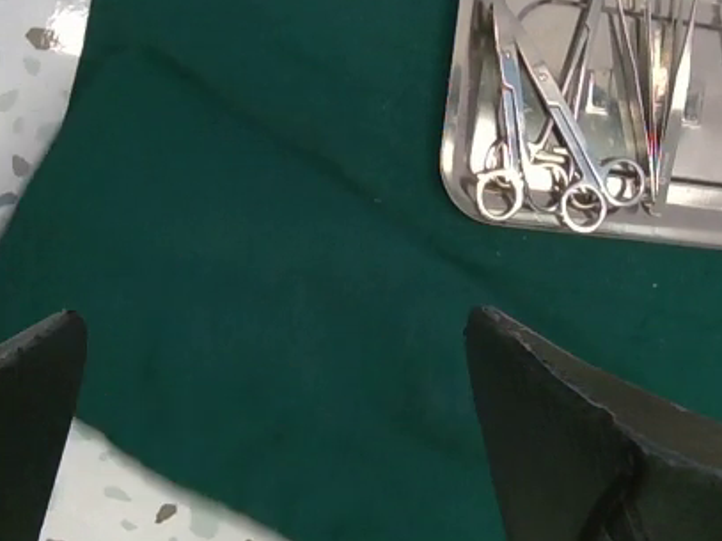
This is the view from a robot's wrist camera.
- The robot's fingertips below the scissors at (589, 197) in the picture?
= yes
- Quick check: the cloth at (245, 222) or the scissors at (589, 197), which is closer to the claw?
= cloth
